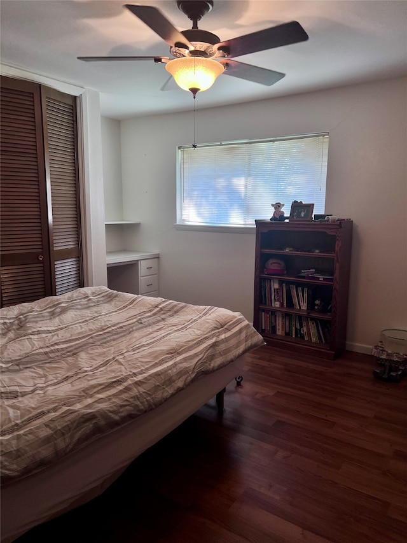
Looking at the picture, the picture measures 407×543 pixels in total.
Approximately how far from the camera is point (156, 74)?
2.97 m

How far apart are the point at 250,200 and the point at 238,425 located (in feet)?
8.06

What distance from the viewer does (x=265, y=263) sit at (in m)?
3.71

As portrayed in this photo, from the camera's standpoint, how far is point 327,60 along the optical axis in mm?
2664

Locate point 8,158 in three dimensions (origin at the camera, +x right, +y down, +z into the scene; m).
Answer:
(-1.55, -0.90, 2.89)

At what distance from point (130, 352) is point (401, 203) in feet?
8.73

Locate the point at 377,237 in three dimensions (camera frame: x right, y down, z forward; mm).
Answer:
(1564, -309, 3262)

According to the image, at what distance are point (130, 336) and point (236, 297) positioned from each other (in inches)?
88.6

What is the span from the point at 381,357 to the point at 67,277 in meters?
2.90

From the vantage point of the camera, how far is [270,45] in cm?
177

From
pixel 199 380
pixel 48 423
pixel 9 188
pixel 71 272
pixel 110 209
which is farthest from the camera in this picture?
pixel 110 209

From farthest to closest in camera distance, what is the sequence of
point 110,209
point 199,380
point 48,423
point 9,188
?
point 110,209
point 9,188
point 199,380
point 48,423

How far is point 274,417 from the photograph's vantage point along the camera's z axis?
234 centimetres

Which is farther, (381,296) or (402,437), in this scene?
(381,296)

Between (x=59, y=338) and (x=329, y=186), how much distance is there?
2752mm

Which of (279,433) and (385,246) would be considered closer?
(279,433)

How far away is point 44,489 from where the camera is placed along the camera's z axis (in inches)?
46.4

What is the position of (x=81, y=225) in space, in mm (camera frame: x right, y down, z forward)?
(-1184, -451, 3527)

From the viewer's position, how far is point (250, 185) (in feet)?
13.0

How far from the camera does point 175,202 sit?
4.45 metres

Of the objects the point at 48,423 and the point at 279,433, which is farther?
the point at 279,433

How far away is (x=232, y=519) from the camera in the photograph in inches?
61.3

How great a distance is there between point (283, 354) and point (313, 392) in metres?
0.73
